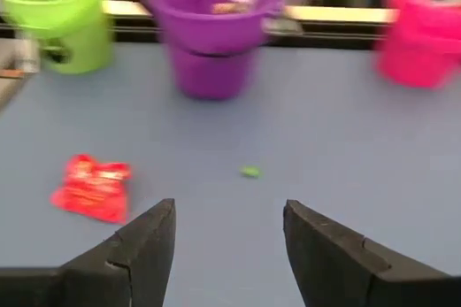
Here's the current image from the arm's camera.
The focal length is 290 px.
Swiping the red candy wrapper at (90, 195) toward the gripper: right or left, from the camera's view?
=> right
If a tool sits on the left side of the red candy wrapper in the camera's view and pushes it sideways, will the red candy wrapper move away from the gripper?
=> no
